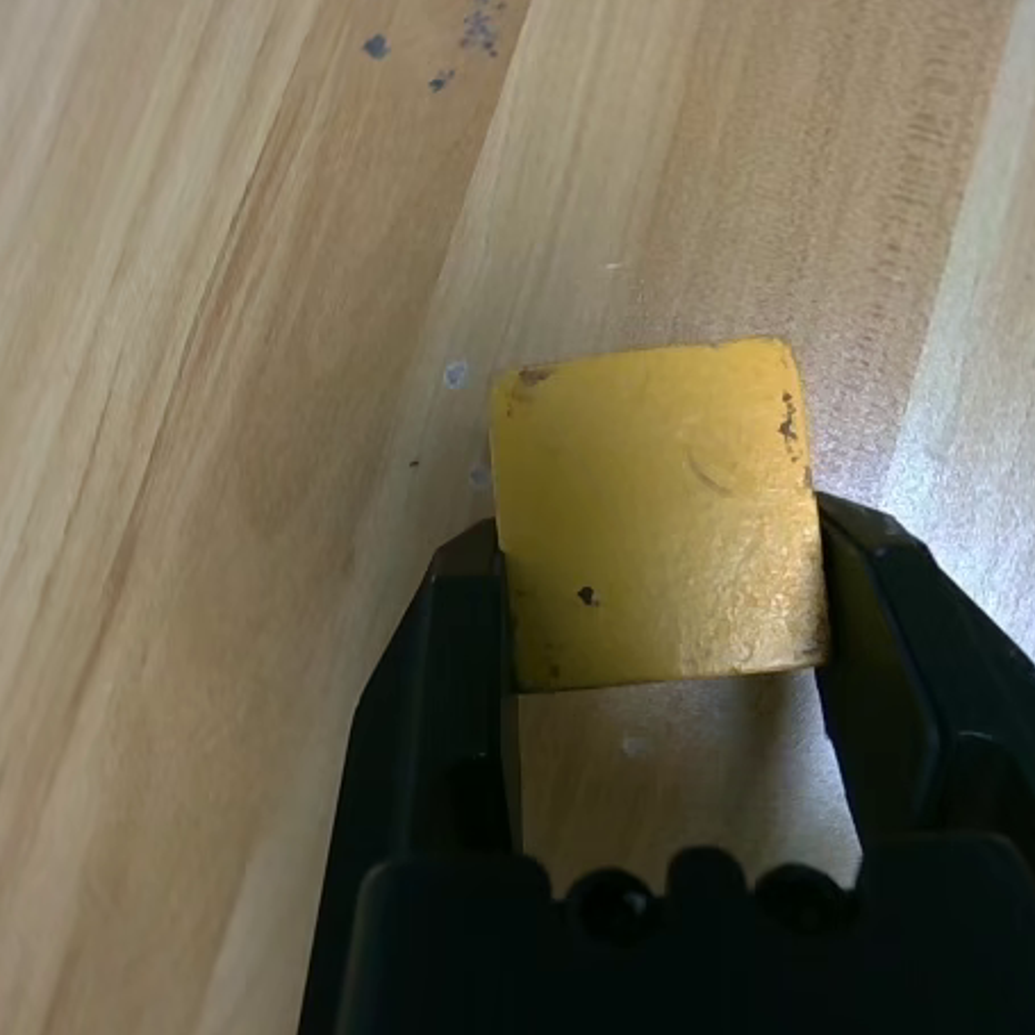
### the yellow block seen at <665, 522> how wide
Around 3.8 cm, I'd say.

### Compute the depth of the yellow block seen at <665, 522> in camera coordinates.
It's about 10.9 cm away.

